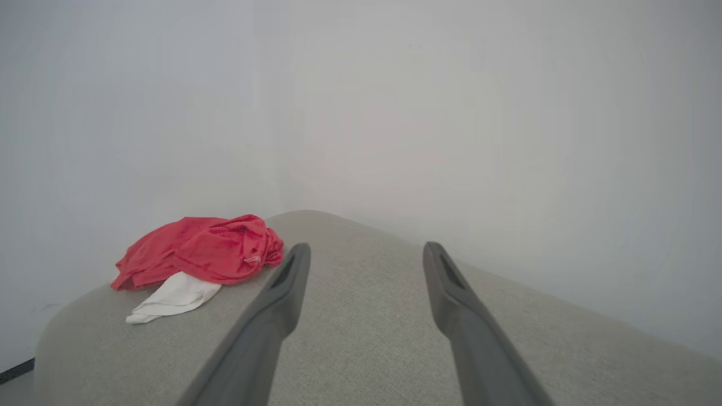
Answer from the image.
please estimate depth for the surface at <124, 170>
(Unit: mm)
719 millimeters
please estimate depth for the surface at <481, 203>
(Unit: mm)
556 millimeters
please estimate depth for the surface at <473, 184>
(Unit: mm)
555 millimeters
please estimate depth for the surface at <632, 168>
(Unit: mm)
401 millimeters
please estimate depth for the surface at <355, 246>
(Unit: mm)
512 millimeters
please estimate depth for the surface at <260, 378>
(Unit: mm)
69 millimeters
